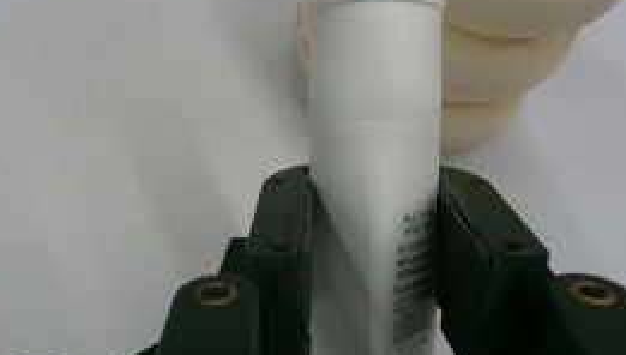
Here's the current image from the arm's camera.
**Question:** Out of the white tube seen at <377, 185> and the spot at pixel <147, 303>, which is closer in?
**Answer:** The white tube seen at <377, 185>

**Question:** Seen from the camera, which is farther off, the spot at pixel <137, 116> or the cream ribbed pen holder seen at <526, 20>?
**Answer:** The spot at pixel <137, 116>

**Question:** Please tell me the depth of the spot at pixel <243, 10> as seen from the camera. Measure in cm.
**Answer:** 23.5 cm

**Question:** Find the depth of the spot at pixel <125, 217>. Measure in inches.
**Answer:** 6.9 in

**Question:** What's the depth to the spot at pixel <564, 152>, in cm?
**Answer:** 23.5 cm

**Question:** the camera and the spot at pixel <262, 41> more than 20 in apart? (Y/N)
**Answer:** N

